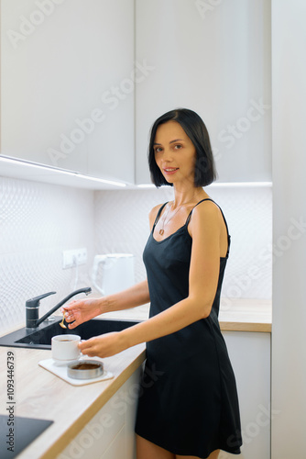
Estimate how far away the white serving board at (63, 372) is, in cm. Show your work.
Edge pixels: (38, 363), (112, 378)
Physical size ≈ 19.4 cm
Size in the image = sqrt((112 - 38)^2 + (378 - 363)^2) = 76 px
Focal length ≈ 440 px
Distance from the camera = focal length * physical size / size in the image = 440 * 19.4 / 76 = 112.3 cm
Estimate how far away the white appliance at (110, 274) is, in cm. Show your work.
Edge pixels: (91, 275), (134, 275)
Physical size ≈ 21.0 cm
Size in the image = 134 - 91 = 43 px
Distance from the camera = focal length * physical size / size in the image = 440 * 21.0 / 43 = 214.9 cm
